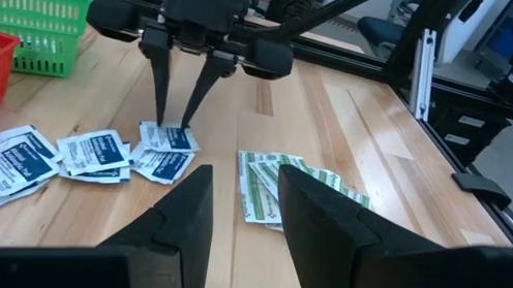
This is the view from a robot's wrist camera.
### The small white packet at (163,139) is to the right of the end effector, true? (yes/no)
No.

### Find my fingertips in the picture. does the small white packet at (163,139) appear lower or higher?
Higher.

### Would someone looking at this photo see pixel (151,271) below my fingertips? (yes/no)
Yes.

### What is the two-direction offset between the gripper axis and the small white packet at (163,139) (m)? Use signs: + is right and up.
-0.060, -0.063

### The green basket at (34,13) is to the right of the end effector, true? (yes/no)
No.

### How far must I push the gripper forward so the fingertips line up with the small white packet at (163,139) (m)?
0.187

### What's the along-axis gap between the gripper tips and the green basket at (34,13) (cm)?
31.7

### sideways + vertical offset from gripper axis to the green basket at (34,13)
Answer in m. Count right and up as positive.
-0.227, 0.044

